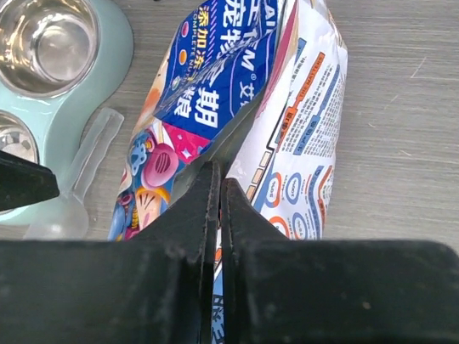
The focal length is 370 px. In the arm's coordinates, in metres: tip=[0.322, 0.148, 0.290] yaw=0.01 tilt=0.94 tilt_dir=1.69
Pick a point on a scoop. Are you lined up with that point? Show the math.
Scoop: at (60, 222)
Where the gripper would land if lowered vertically: (261, 169)
Gap right in the image ≈ -0.236 m
Gap up in the image ≈ -0.065 m
Image right, in the arm's axes = (cos(yaw), sin(yaw)) = (cos(0.01), sin(0.01)) = (1.000, 0.010)
Image up, in the arm's axes = (-sin(yaw), cos(yaw)) = (-0.010, 1.000)
Move = gap right × image right + gap up × image up = -0.236 × (1.000, 0.010) + (-0.065) × (-0.010, 1.000) = (-0.235, -0.067) m
Target = tip + move = (0.322, 0.148) + (-0.235, -0.067) = (0.087, 0.081) m
Distance to move = √((-0.235)² + (-0.067)²) = 0.244 m
Lined up (within 0.02 m)? 0.244 ≥ 0.02, so no
